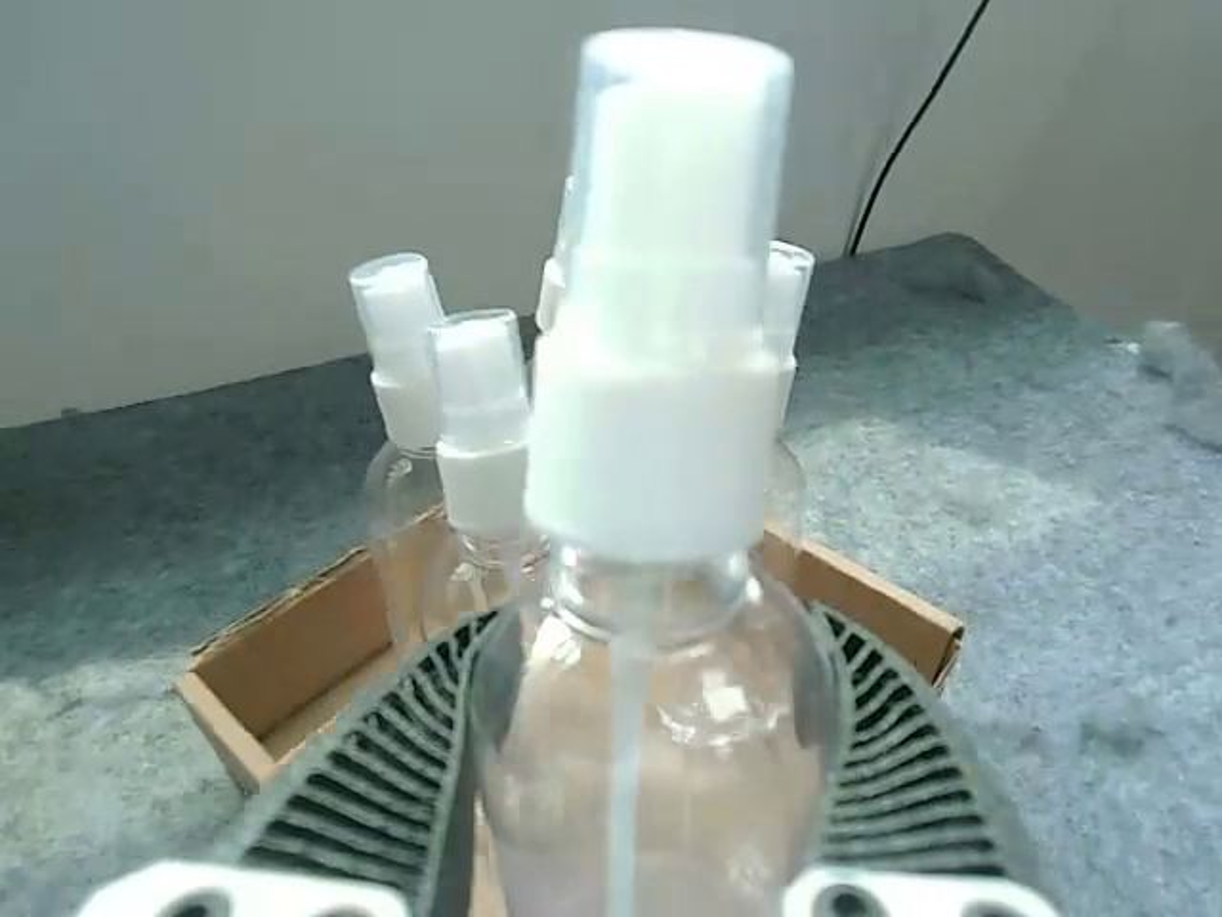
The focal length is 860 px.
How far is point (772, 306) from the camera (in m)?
0.189
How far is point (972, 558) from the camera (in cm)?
32.2
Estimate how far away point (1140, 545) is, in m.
0.328
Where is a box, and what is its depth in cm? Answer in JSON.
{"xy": [277, 673], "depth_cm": 25.4}
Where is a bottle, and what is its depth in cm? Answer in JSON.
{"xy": [396, 297], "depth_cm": 18.7}
